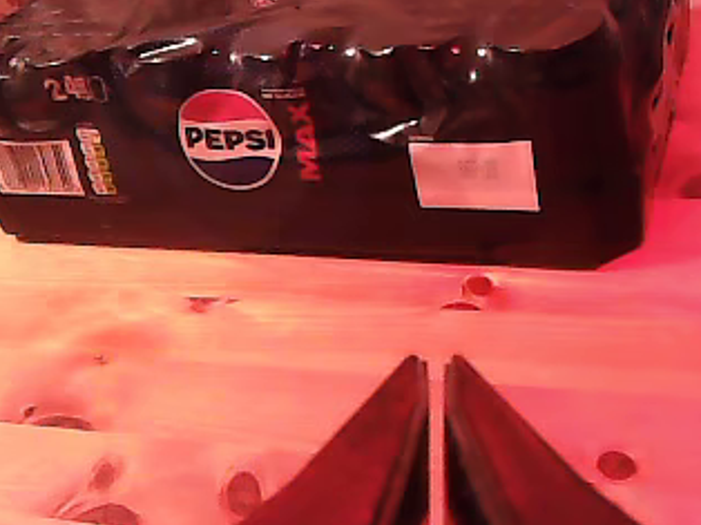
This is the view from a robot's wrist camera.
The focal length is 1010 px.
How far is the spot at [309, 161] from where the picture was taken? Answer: Around 512 millimeters.
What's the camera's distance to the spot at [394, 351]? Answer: Around 477 millimeters.
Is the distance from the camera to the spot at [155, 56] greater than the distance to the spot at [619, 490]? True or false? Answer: True.
